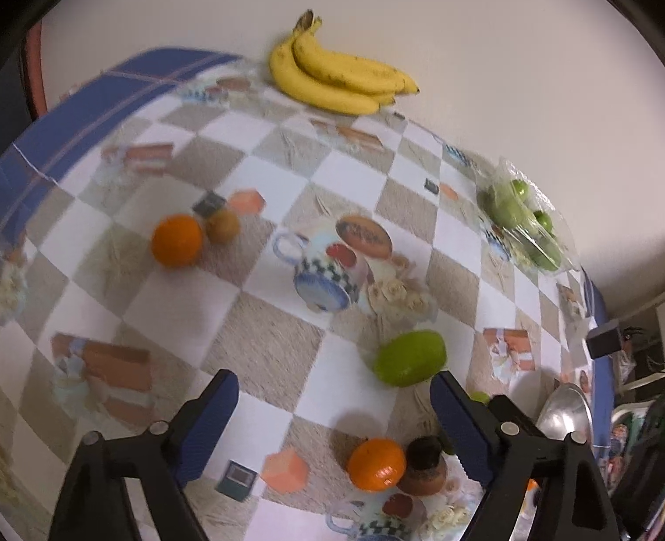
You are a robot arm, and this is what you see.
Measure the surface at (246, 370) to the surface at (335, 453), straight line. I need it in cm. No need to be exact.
around 8 cm
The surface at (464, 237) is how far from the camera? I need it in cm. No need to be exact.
around 28 cm
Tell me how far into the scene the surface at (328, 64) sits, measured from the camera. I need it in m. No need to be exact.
around 0.28 m
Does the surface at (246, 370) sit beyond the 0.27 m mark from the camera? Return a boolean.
false
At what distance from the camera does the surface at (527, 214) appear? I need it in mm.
around 286 mm
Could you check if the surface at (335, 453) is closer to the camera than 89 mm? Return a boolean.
false
